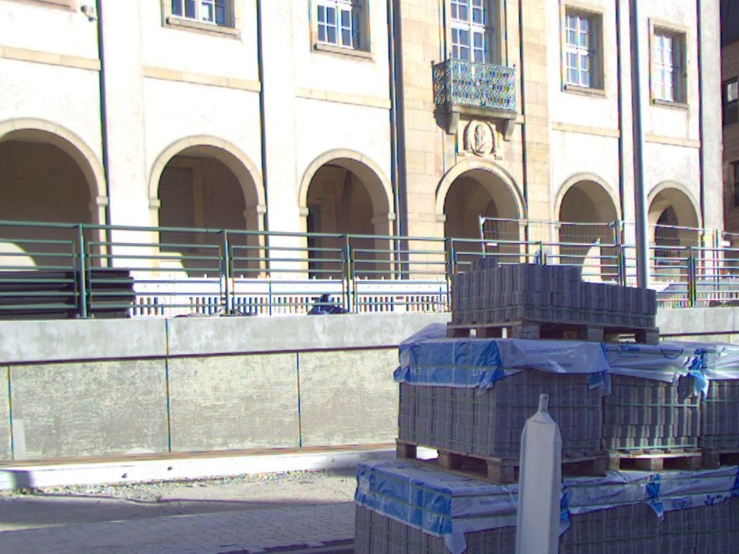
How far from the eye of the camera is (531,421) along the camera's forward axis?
389 centimetres

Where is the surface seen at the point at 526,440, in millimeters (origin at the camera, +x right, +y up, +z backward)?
(809, -806, -3899)

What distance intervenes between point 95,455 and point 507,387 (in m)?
6.89

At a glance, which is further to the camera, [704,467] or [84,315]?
[84,315]

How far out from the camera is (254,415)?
11.2 meters

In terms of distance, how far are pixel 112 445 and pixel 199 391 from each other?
1372 mm

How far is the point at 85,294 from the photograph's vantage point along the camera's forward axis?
10152mm

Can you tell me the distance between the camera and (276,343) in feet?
37.2

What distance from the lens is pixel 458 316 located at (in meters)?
5.09

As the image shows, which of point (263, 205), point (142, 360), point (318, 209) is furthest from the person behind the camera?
point (318, 209)

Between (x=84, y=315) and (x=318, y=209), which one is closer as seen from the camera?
(x=84, y=315)

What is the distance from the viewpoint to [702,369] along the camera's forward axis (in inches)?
205

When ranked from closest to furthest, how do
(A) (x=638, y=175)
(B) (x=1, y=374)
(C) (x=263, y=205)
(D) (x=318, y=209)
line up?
(A) (x=638, y=175), (B) (x=1, y=374), (C) (x=263, y=205), (D) (x=318, y=209)

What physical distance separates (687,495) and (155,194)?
51.9 ft

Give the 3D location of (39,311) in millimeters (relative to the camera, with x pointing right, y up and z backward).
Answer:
(-4282, -437, -9963)

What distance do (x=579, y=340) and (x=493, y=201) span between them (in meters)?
16.4

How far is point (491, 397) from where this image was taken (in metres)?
4.31

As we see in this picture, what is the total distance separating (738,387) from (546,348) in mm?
1766

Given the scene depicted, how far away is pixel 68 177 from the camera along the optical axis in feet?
57.4

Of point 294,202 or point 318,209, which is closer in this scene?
point 294,202

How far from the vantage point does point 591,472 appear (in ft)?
15.0

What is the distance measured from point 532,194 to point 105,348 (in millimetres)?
13276

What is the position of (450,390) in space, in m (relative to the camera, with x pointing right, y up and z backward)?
(0.49, -0.66, -4.62)
